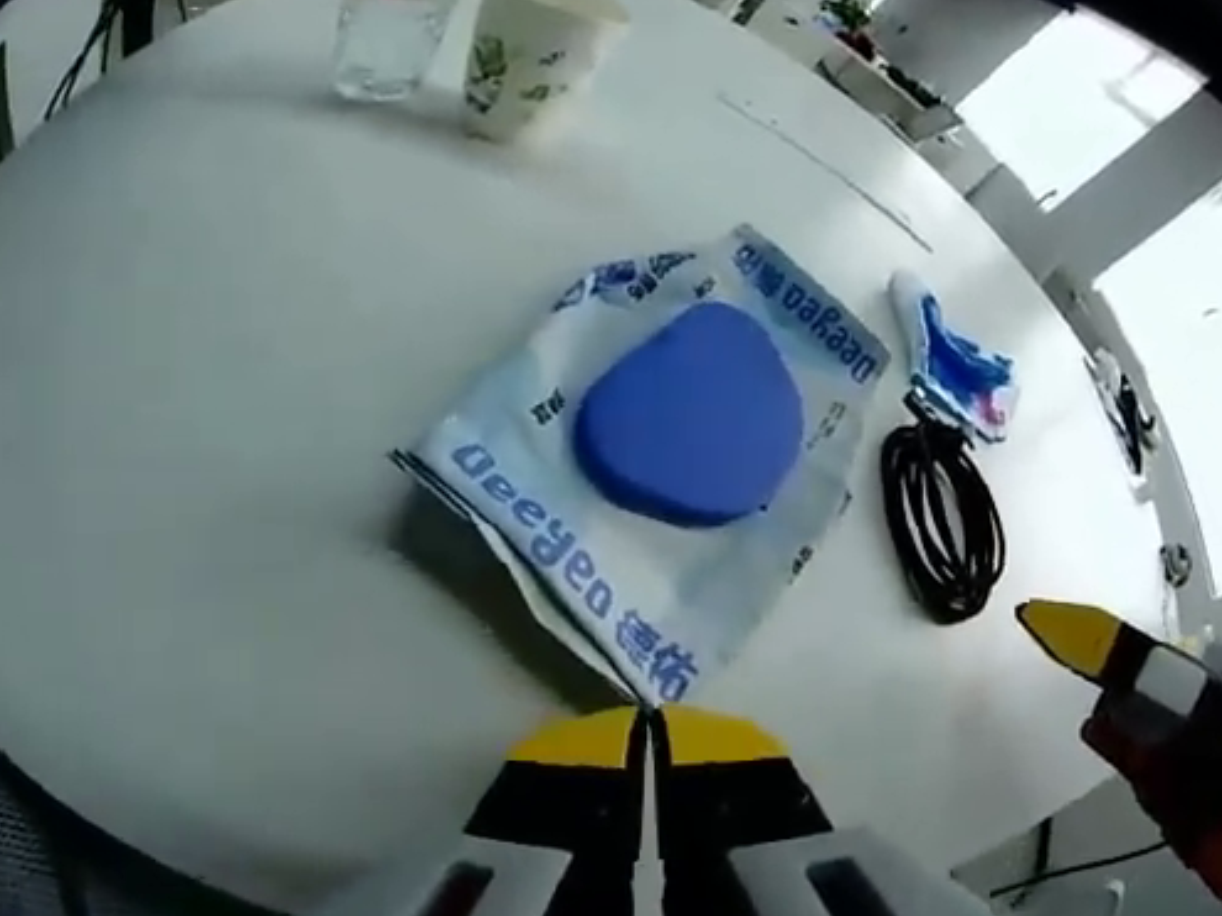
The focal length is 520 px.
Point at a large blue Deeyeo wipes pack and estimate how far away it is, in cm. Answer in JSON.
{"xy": [660, 601], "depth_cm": 15.3}
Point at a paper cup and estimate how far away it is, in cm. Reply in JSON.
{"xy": [566, 45], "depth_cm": 16.3}
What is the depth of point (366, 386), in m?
0.138
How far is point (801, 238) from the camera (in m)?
0.312
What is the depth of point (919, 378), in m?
0.303
